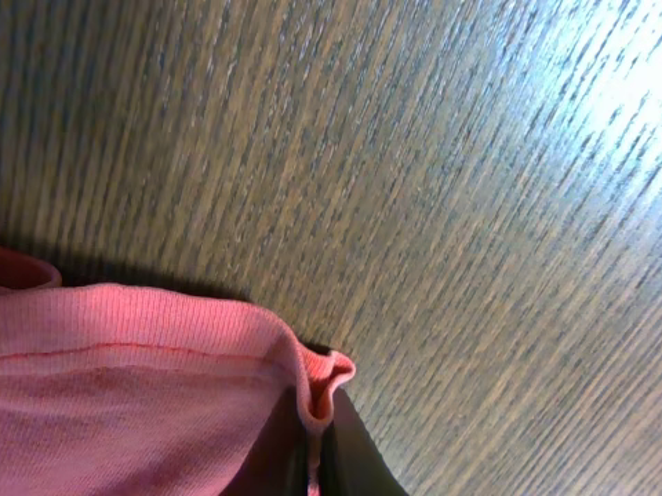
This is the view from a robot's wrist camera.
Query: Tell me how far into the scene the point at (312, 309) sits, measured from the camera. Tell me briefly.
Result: Depth: 8.8 cm.
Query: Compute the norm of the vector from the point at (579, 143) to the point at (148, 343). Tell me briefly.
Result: roughly 8.7 cm
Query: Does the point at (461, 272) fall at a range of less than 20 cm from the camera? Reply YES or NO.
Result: YES
